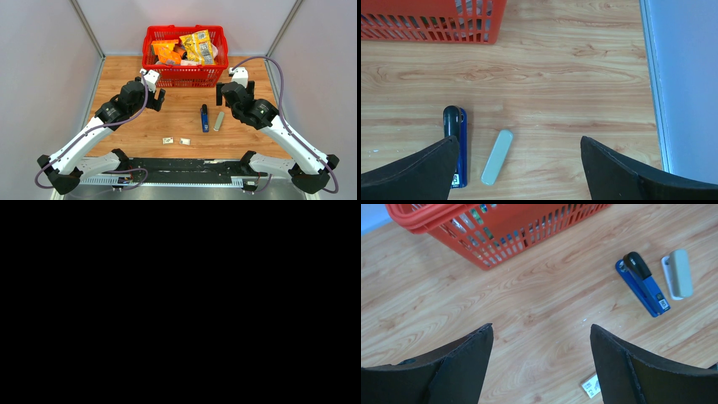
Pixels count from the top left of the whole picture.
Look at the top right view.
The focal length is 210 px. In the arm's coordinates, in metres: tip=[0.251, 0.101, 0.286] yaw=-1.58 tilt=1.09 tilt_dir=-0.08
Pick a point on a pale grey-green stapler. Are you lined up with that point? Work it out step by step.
Pale grey-green stapler: pixel (497, 157)
Spot straight below the gripper: (502, 153)
Offset right in the image ~ -0.009 m
Offset up in the image ~ -0.007 m
Image right, in the arm's axes = (cos(yaw), sin(yaw)) = (cos(-1.58), sin(-1.58)) = (-0.009, -1.000)
Image up, in the arm's axes = (-sin(yaw), cos(yaw)) = (1.000, -0.009)
Move = offset right * image right + offset up * image up = -0.009 * (-0.009, -1.000) + (-0.007) * (1.000, -0.009) = (-0.007, 0.009) m
New position = tip + move = (0.251, 0.101) + (-0.007, 0.009) = (0.244, 0.110) m
Length of the move = sqrt((-0.007)**2 + 0.009**2) = 0.011 m
Lined up (within 0.02 m)? 0.011 < 0.02, so yes
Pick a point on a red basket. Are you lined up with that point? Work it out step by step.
Red basket: pixel (413, 24)
Spot straight below the gripper: (502, 153)
Offset right in the image ~ -0.156 m
Offset up in the image ~ 0.213 m
Image right, in the arm's axes = (cos(yaw), sin(yaw)) = (cos(-1.58), sin(-1.58)) = (-0.009, -1.000)
Image up, in the arm's axes = (-sin(yaw), cos(yaw)) = (1.000, -0.009)
Move = offset right * image right + offset up * image up = -0.156 * (-0.009, -1.000) + 0.213 * (1.000, -0.009) = (0.214, 0.154) m
New position = tip + move = (0.251, 0.101) + (0.214, 0.154) = (0.465, 0.255) m
Length of the move = sqrt(0.214**2 + 0.154**2) = 0.264 m
Lined up (within 0.02 m)? 0.264 >= 0.02, so no
